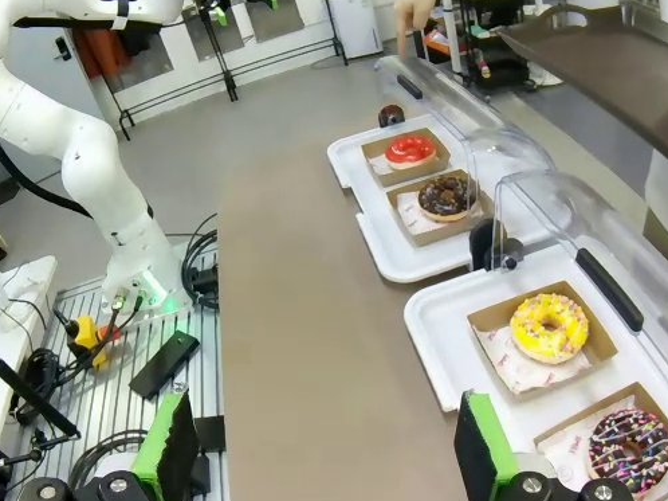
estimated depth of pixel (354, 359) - 61.0 centimetres
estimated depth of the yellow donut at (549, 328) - 53.6 centimetres
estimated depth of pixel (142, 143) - 368.4 centimetres
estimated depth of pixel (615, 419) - 41.4 centimetres
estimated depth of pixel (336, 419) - 54.6 centimetres
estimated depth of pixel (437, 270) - 65.6 centimetres
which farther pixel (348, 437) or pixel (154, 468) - Pixel (348, 437)
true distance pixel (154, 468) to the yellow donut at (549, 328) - 53.1 centimetres
